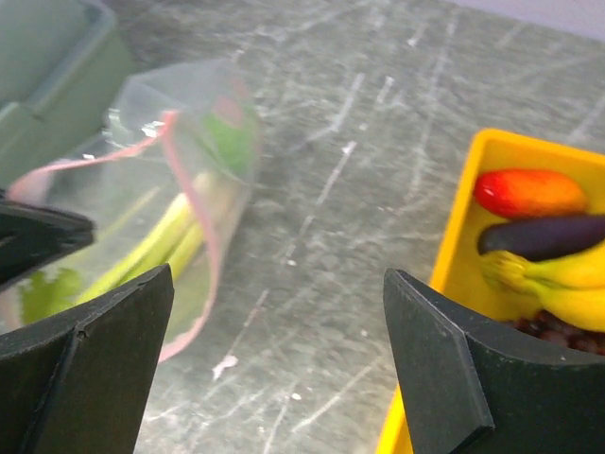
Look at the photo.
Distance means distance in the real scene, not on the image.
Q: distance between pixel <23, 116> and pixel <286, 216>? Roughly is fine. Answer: About 32 cm.
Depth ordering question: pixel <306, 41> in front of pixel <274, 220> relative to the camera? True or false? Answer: False.
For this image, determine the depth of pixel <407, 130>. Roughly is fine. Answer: About 52 cm.
